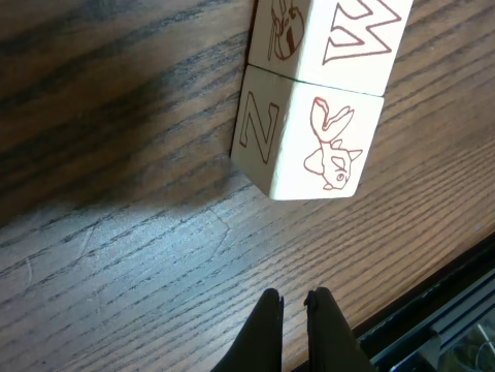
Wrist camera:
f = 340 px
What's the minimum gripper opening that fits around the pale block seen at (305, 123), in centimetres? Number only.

3.9

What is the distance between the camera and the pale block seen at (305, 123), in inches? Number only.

3.2

